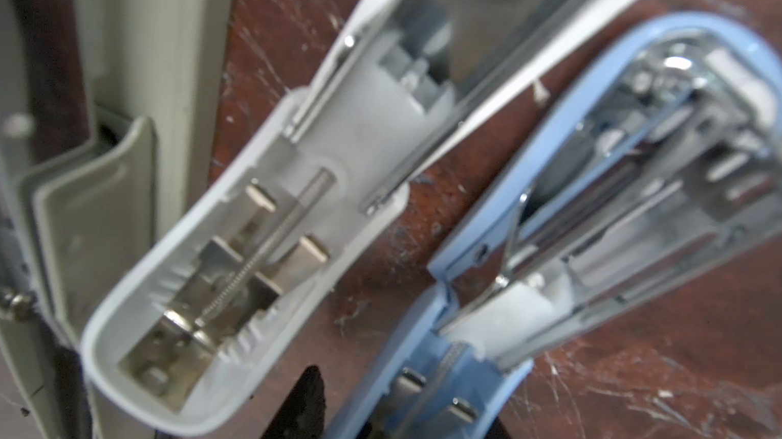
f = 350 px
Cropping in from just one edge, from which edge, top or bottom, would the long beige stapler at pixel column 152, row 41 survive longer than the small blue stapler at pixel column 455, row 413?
bottom
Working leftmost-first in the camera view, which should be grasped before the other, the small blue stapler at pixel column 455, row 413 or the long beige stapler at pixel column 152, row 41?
the long beige stapler
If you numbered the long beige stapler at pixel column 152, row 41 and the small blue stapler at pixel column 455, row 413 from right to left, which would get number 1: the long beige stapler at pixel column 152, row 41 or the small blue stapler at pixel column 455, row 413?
the small blue stapler
